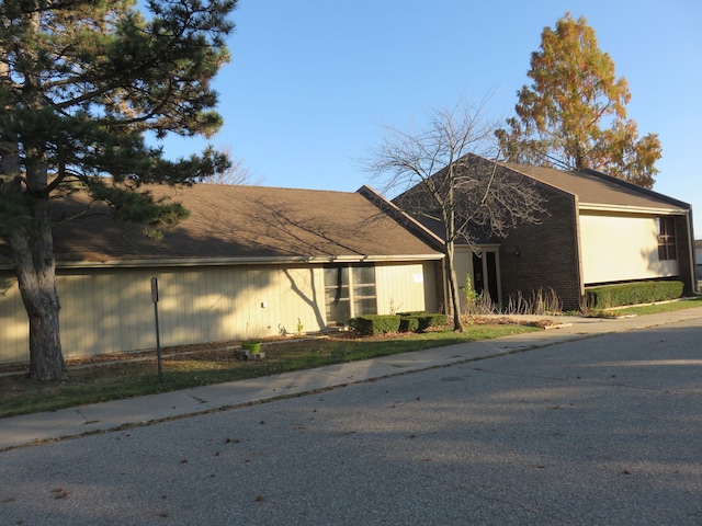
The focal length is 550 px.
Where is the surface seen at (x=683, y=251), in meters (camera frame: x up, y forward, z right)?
(0.54, 25.41, 15.50)

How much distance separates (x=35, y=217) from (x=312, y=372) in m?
5.87

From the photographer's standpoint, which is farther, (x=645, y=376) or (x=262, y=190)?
(x=262, y=190)

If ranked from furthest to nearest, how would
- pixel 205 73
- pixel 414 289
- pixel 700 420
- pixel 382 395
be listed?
pixel 414 289
pixel 205 73
pixel 382 395
pixel 700 420

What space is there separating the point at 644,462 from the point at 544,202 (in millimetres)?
17507

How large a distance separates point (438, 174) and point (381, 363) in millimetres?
7868

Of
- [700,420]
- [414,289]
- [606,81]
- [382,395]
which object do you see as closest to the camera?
[700,420]

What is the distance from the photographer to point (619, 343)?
40.5 feet

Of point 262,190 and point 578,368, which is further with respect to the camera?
point 262,190

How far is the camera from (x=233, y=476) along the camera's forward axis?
5105 mm

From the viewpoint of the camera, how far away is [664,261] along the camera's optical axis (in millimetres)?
24797

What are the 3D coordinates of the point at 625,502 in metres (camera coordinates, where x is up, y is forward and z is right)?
(-1.76, 4.00, 2.01)

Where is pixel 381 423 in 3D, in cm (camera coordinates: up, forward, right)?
(-198, 671, 37)

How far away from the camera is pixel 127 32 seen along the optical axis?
9.09m

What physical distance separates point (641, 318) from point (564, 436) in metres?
13.9

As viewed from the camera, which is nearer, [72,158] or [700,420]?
[700,420]

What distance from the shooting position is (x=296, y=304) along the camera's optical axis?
16453 millimetres

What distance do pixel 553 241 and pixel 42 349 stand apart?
17.4 m

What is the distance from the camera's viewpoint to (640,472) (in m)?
4.55

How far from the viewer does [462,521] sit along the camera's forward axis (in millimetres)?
3844

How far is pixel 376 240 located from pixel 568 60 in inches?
1020

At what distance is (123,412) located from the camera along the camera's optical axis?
26.7 ft

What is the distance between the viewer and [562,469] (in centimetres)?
474
